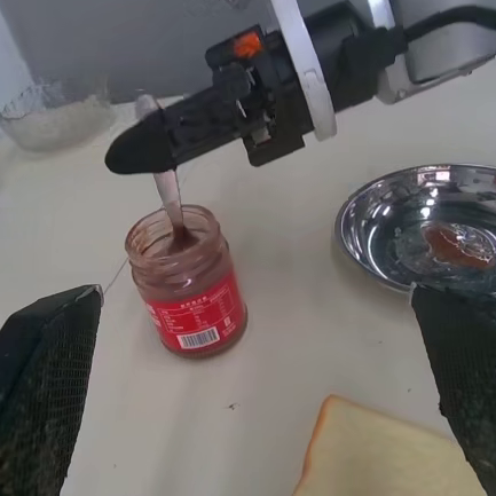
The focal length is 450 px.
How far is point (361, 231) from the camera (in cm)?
31.0
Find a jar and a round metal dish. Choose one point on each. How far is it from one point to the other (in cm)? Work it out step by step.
Jar: pixel (186, 281), depth ≈ 23.4 cm
Round metal dish: pixel (483, 229), depth ≈ 29.6 cm
Difference across the image ≈ 19.5 cm
Depth difference = 29.6 - 23.4 = 6.2 cm
Total distance = sqrt(difference across the image^2 + depth difference^2) = sqrt(19.5^2 + 6.2^2) = 20.5 cm
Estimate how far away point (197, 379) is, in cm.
26.3
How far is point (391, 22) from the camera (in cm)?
18.5
